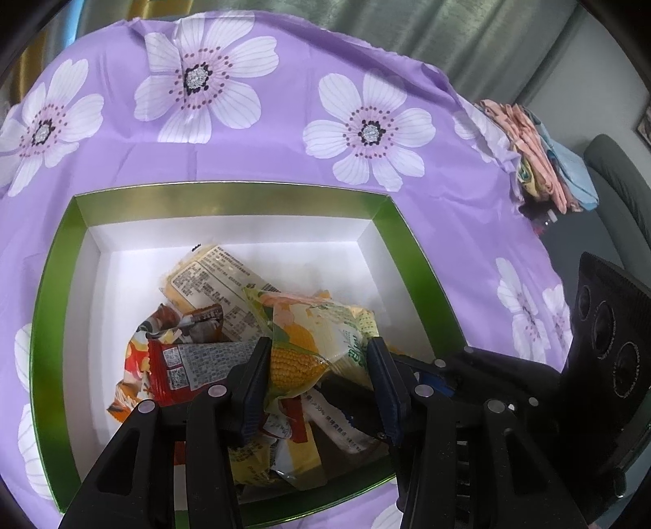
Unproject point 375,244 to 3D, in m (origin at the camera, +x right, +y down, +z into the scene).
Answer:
(0.051, -0.033, 0.241)

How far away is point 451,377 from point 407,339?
0.09 meters

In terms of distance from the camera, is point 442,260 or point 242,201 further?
point 442,260

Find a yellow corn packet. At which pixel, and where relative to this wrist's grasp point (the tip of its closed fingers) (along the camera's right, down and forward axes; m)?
(321,326), offset (0.000, -0.014, -0.022)

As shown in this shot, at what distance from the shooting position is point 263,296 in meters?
0.12

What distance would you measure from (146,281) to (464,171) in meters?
0.53

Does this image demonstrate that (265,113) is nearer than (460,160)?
Yes

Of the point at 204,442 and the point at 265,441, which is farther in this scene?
the point at 265,441

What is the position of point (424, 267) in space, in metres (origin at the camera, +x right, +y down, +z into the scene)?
(0.080, -0.008, 0.186)

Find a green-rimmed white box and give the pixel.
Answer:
(228, 200)

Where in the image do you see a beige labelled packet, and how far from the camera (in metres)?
[211,281], 0.164 metres

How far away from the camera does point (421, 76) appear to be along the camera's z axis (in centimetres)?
30.2

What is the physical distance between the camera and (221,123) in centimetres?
30.3

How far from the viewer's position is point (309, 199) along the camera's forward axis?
0.19m

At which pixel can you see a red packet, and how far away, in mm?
[183, 362], 110 mm

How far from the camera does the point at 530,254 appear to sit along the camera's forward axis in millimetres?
516

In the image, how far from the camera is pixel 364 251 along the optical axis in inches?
10.09

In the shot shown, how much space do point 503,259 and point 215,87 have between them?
23.24 inches

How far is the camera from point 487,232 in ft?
1.43

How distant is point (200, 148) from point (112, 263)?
8.08 inches

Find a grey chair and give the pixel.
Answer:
[618,175]

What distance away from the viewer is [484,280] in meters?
0.32
